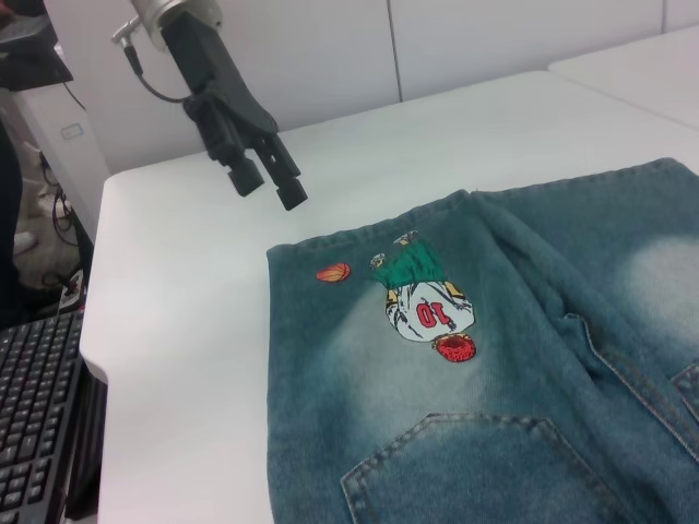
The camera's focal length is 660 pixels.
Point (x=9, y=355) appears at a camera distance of 31.6 in.
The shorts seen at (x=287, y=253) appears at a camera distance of 22.3 in.
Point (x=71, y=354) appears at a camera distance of 30.7 in.
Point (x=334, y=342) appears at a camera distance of 17.7 in.
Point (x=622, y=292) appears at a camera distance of 17.0 in.
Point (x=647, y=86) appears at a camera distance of 29.7 in.
